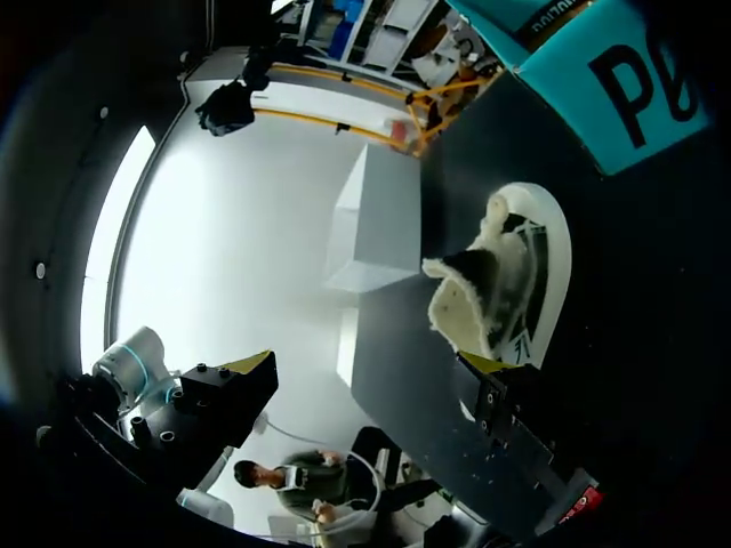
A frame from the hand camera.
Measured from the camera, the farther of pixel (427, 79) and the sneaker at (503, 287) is pixel (427, 79).
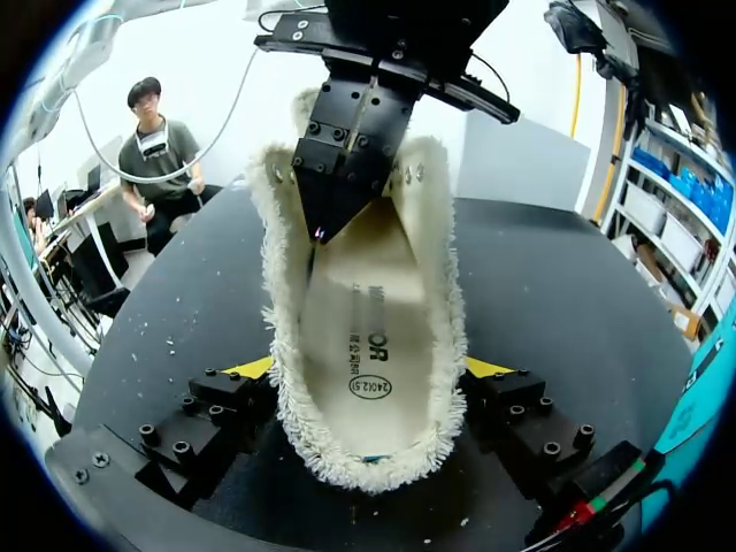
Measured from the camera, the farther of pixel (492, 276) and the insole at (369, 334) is pixel (492, 276).
